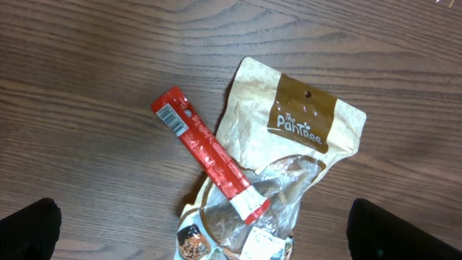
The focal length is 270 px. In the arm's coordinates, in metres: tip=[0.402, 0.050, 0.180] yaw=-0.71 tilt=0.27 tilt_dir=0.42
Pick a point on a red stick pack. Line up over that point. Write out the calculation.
Red stick pack: pixel (171, 106)
Going straight down, the gripper lands at: (178, 115)
Offset right in the image ≈ -0.006 m
Offset up in the image ≈ 0.009 m
Image right, in the arm's axes = (cos(yaw), sin(yaw)) = (cos(-0.71), sin(-0.71)) = (0.758, -0.652)
Image up, in the arm's axes = (-sin(yaw), cos(yaw)) = (0.652, 0.758)
Move = offset right × image right + offset up × image up = -0.006 × (0.758, -0.652) + 0.009 × (0.652, 0.758) = (0.001, 0.011) m
Target = tip + move = (0.402, 0.050) + (0.001, 0.011) = (0.403, 0.061) m
Distance to move = √(0.001² + 0.011²) = 0.011 m
Lined up before moving (within 0.02 m)? 0.011 < 0.02, so yes
